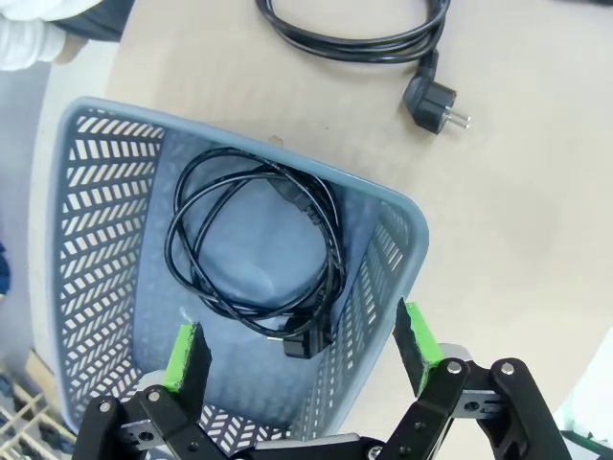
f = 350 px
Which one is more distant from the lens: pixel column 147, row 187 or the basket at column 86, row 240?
pixel column 147, row 187
